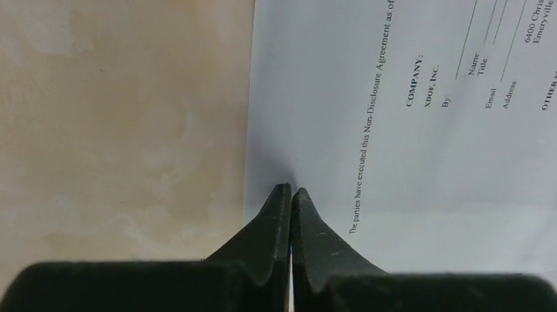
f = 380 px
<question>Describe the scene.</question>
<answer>A printed document lies on a mottled tan surface, with its text running sideways in the view. It appears to be the signature part of a non-disclosure agreement. Dark gripper fingers reach in from below.</answer>
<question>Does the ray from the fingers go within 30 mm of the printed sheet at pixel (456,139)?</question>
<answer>No.</answer>
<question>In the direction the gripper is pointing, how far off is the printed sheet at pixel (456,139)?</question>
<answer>29 mm.</answer>
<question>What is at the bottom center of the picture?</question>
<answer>Dark gripper fingers</answer>
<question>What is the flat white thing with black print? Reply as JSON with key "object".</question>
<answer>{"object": "sheet of paper"}</answer>
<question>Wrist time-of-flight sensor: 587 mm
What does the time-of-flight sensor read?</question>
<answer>The time-of-flight sensor reads 587 mm.</answer>
